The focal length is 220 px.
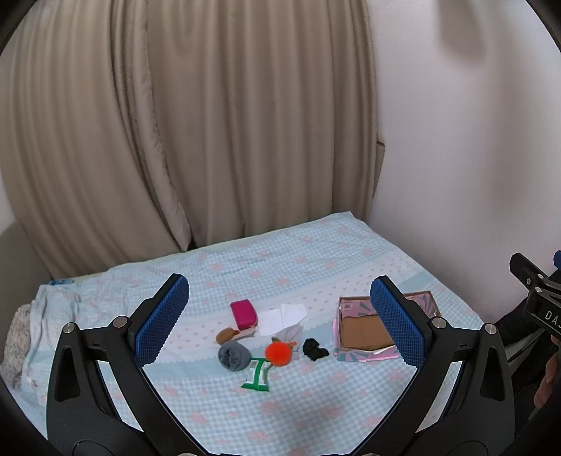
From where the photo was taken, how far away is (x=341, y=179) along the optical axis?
119.6 cm

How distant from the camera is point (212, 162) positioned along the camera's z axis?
0.883 metres

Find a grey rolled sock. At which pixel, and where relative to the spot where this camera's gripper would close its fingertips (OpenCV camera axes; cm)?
(232, 356), offset (-13.5, 35.8, 37.7)

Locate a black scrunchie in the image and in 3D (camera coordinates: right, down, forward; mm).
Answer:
[315, 348], at (105, 393, 555)

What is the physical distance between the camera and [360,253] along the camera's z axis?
3.107 feet

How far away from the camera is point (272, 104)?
0.869 m

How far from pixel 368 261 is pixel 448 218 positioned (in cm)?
42.2

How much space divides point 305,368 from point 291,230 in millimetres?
677

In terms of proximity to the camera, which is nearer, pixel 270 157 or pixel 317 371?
pixel 317 371

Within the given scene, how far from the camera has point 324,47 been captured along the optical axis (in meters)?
0.773

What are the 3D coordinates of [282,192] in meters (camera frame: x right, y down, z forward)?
(0.012, -0.121, 1.049)

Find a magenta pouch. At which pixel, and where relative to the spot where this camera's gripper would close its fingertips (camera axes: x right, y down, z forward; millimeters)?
(243,313), offset (-122, 288, 537)

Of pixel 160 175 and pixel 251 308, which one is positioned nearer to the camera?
pixel 251 308

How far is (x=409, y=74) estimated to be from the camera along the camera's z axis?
2.331ft

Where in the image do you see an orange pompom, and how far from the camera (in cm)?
(278,353), 52.1 cm

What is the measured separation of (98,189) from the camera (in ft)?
2.353

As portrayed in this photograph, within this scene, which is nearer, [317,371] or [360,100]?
[317,371]

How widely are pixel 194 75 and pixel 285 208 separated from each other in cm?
78.1

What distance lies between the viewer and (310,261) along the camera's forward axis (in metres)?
0.928

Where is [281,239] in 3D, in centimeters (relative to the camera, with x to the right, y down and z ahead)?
(0.5, 10.5, 101.6)

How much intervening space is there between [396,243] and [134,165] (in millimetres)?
1386

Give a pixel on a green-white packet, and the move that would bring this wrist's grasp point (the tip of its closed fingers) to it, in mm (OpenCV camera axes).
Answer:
[257, 376], offset (-64, 414, 355)

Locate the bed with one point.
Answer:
(316, 403)
